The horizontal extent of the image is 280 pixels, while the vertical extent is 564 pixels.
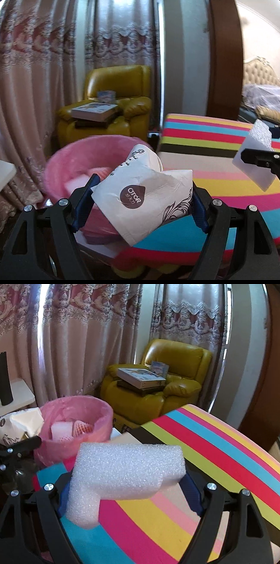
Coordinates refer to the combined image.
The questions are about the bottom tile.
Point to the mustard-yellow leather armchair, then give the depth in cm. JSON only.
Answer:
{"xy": [174, 370], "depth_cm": 140.7}

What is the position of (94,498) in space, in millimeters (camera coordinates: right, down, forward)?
(-31, 51, 78)

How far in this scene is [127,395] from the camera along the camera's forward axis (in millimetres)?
1107

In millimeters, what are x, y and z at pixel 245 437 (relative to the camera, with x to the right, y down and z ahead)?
(396, 50, 380)

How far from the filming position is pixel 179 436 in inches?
13.85

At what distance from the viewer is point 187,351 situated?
1273mm

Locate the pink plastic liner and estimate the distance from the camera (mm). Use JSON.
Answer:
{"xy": [88, 407], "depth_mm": 425}

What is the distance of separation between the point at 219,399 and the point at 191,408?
1125 mm

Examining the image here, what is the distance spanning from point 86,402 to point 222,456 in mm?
452

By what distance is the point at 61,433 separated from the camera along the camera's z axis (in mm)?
345

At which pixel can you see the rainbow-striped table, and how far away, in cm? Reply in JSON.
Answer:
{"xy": [228, 456], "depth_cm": 29.9}

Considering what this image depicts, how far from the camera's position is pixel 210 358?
1.259 m

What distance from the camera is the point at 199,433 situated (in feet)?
1.228

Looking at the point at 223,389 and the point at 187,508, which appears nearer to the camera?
the point at 187,508

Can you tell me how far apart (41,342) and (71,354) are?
13.19 inches

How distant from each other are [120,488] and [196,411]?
0.485 meters

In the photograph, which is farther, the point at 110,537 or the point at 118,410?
the point at 118,410

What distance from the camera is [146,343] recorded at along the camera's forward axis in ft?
5.335

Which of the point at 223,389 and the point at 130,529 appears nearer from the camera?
the point at 130,529

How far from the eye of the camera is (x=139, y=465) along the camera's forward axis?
0.294 feet
